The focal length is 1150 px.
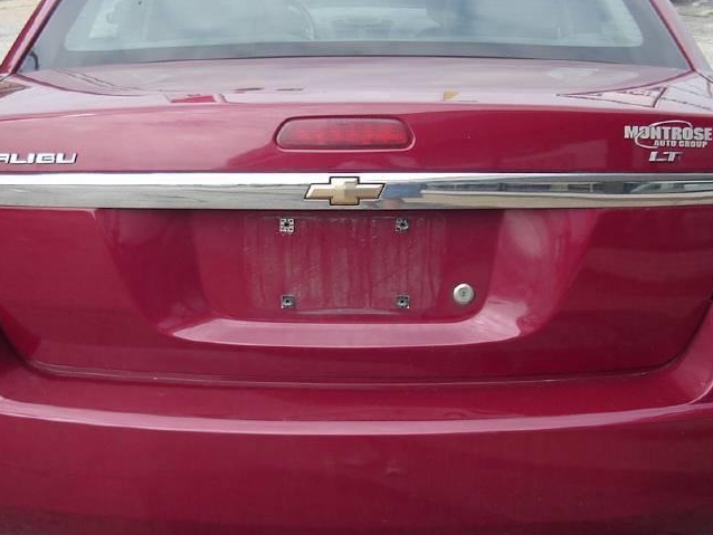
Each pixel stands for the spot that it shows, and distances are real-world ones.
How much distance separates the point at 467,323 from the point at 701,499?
581 millimetres

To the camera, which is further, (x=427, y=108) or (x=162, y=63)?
(x=162, y=63)

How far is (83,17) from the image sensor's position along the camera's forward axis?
2970 mm

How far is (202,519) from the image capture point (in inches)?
87.4

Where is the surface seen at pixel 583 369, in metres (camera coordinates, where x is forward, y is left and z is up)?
(2.29, -0.45, -0.20)

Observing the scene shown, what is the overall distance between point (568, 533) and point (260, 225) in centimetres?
85

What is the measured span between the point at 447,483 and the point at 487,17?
128 centimetres

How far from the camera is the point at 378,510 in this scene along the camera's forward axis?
7.22ft

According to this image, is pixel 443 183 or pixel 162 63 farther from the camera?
pixel 162 63

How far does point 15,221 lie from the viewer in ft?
7.32

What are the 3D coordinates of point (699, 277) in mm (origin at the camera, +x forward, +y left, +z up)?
(2298, -675, -19)

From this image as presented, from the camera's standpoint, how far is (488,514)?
2226mm

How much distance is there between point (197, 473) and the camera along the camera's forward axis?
85.8 inches

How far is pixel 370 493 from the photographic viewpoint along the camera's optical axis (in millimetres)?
2182

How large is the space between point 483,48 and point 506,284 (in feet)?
2.46

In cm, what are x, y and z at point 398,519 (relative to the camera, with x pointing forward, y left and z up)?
(221, -8, -48)

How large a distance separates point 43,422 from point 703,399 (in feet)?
4.20

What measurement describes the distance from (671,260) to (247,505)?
37.2 inches

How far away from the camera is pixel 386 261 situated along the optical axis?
2.24 meters

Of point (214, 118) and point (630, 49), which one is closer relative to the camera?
point (214, 118)

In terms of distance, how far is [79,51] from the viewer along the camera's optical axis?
2802mm
